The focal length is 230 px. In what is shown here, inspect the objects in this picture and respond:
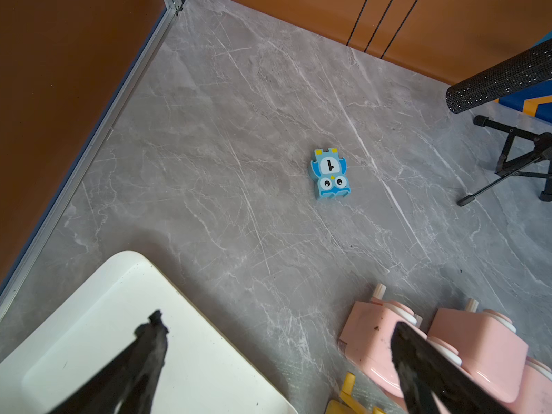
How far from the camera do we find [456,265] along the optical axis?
339 mm

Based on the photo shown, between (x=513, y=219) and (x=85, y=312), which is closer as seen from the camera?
(x=85, y=312)

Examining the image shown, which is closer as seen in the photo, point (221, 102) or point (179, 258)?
point (179, 258)

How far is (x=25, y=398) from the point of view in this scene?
24.9cm

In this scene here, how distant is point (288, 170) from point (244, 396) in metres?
0.27

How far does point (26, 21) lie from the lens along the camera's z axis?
0.25 metres

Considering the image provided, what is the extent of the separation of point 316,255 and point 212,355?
0.17 metres

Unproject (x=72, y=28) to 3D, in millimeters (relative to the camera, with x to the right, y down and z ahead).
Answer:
(-264, -218, 304)

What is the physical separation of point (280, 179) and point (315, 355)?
0.726 ft

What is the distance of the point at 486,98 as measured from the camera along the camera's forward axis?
299 millimetres

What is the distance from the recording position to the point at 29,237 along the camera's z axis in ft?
1.06

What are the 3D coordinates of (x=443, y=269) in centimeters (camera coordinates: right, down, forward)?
(24.6, 8.6, 33.5)

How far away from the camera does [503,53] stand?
38.7cm

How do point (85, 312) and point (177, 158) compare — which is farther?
point (177, 158)

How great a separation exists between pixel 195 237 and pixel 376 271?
25.2cm

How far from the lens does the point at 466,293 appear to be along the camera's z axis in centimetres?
32.9

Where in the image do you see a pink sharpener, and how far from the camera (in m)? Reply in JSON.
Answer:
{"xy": [370, 333], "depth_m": 0.236}

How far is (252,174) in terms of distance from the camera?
341 mm
